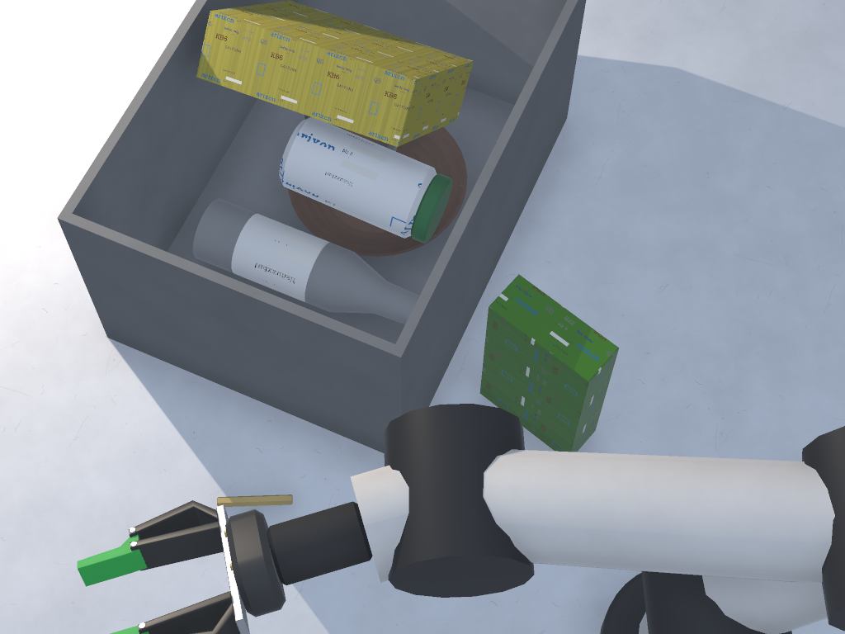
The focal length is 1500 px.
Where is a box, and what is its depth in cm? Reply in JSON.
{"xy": [334, 69], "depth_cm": 124.8}
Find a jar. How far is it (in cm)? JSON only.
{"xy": [365, 179], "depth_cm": 133.3}
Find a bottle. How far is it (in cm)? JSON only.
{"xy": [296, 263], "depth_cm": 136.0}
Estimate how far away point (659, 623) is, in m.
1.085
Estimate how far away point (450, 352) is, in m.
1.361
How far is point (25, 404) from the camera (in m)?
1.363
